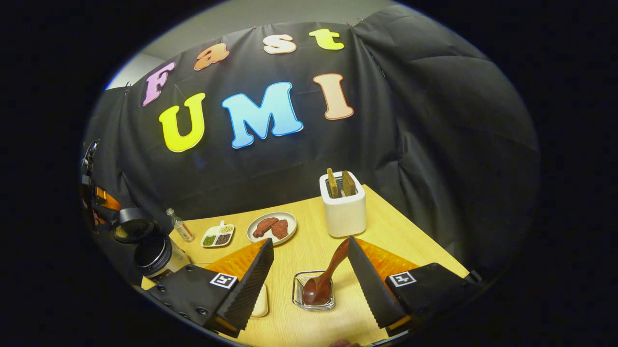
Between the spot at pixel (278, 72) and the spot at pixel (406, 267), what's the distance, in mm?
909 millimeters

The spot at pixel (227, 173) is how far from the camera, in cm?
70.9 centimeters

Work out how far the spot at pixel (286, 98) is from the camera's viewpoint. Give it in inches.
26.0 inches

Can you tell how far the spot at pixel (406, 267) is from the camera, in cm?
7.2 centimeters

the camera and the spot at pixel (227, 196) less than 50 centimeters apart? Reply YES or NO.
NO

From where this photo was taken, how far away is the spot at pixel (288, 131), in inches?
27.8 inches

